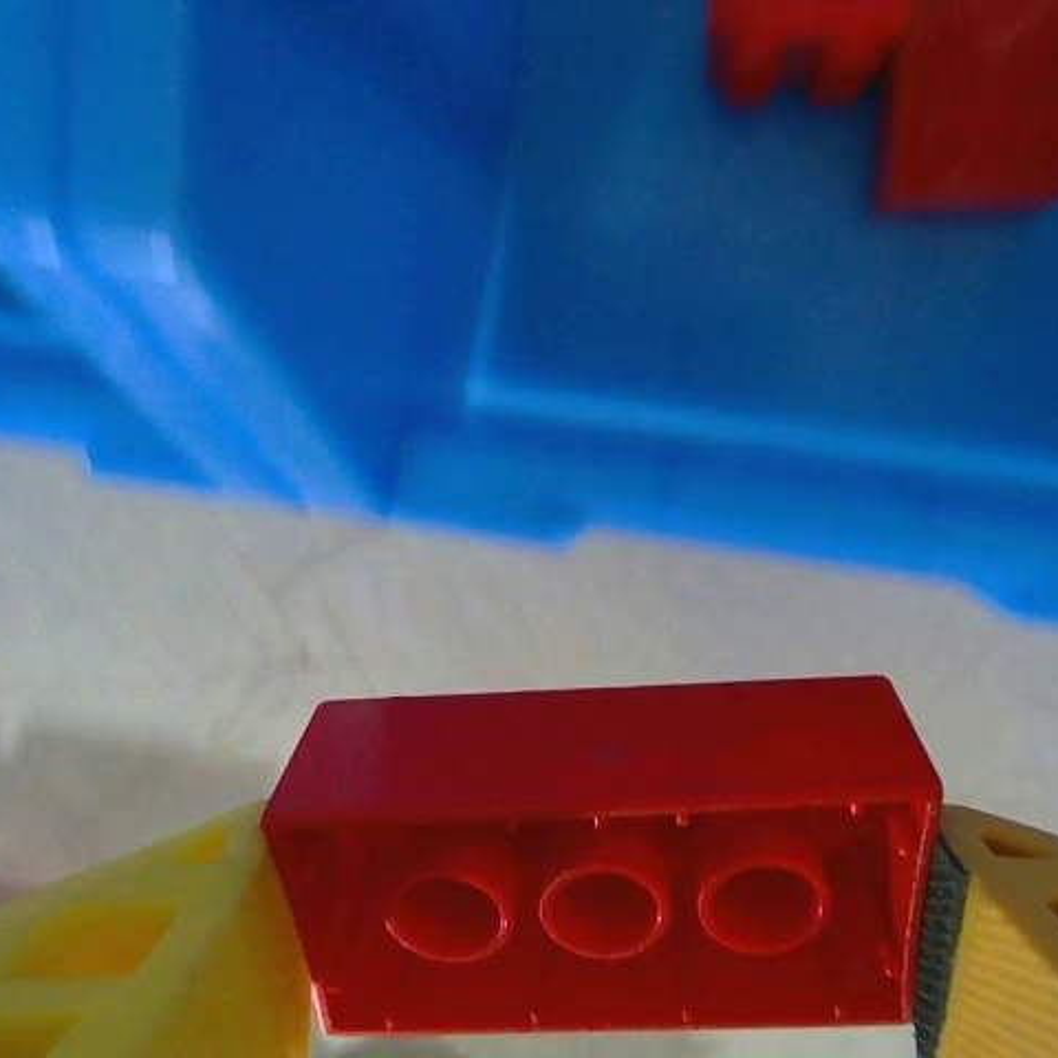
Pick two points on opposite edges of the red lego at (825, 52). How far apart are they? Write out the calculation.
Physical size ≈ 3.1 cm
Endpoints: (713, 52), (891, 52)
Apparent size = 891 - 713 = 178 px
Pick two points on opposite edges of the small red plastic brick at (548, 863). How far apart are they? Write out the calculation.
Physical size ≈ 5.9 cm
Endpoints: (280, 874), (930, 848)
Apparent size = √((930 - 280)² + (874 - 848)²) = 651 px
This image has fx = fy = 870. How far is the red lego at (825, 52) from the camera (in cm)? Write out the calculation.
Distance = focal length · physical size / apparent size = 870 · 3.1 / 178 = 15.2 cm
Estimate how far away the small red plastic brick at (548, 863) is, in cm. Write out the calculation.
Distance = focal length · physical size / apparent size = 870 · 5.9 / 651 = 7.9 cm
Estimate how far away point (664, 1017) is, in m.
0.089
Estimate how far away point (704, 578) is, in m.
0.193
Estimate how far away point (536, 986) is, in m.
0.089
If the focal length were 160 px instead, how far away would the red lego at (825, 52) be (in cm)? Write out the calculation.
Distance = focal length · physical size / apparent size = 160 · 3.1 / 178 = 2.8 cm
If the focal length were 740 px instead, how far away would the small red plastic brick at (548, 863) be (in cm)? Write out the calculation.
Distance = focal length · physical size / apparent size = 740 · 5.9 / 651 = 6.7 cm
